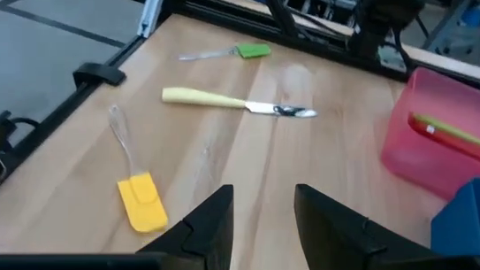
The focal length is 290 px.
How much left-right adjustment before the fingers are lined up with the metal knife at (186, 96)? 7.3 centimeters left
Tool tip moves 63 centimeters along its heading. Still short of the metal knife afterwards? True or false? false
